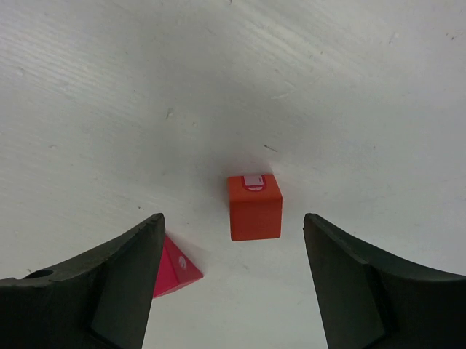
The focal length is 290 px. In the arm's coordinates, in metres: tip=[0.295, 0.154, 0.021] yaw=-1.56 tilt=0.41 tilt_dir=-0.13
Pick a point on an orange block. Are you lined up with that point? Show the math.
Orange block: at (256, 200)
Where the gripper would land: (235, 204)
Gap right in the image ~ 0.012 m
Gap up in the image ~ 0.002 m
Image right, in the arm's axes = (cos(yaw), sin(yaw)) = (cos(-1.56), sin(-1.56)) = (0.011, -1.000)
Image up, in the arm's axes = (-sin(yaw), cos(yaw)) = (1.000, 0.011)
Move = gap right * image right + gap up * image up = 0.012 * (0.011, -1.000) + 0.002 * (1.000, 0.011) = (0.002, -0.012) m
Goal = tip + move = (0.295, 0.154) + (0.002, -0.012) = (0.297, 0.142) m
Distance to move = sqrt(0.002**2 + (-0.012)**2) = 0.012 m
Lined up (within 0.02 m)? 0.012 < 0.02, so yes
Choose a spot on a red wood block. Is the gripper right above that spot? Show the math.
Red wood block: at (178, 272)
Where the gripper would land: (235, 204)
Gap right in the image ~ -0.038 m
Gap up in the image ~ -0.056 m
Image right, in the arm's axes = (cos(yaw), sin(yaw)) = (cos(-1.56), sin(-1.56)) = (0.011, -1.000)
Image up, in the arm's axes = (-sin(yaw), cos(yaw)) = (1.000, 0.011)
Move = gap right * image right + gap up * image up = -0.038 * (0.011, -1.000) + (-0.056) * (1.000, 0.011) = (-0.056, 0.037) m
Goal = tip + move = (0.295, 0.154) + (-0.056, 0.037) = (0.239, 0.191) m
Distance to move = sqrt((-0.056)**2 + 0.037**2) = 0.067 m
Lined up (within 0.02 m)? 0.067 >= 0.02, so no
